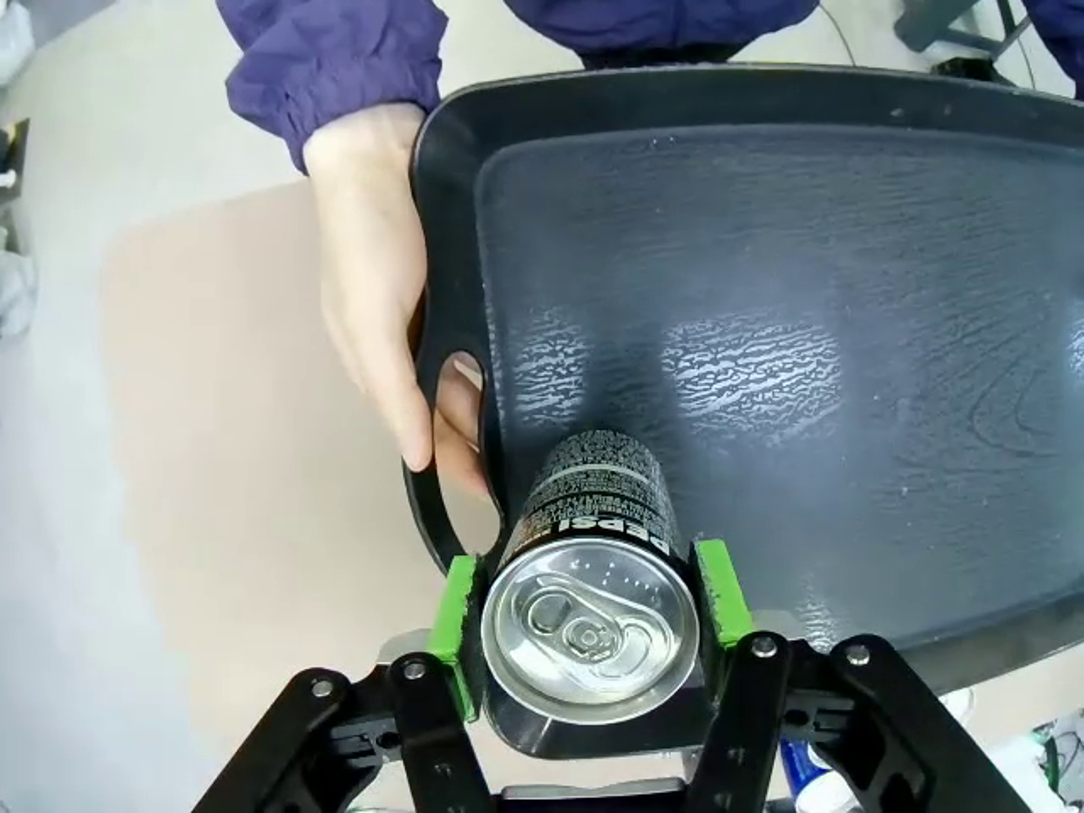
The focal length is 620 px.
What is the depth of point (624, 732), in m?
0.253
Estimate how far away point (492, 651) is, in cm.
13.5
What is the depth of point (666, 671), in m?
0.133
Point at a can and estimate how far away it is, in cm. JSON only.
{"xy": [588, 613], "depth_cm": 13.3}
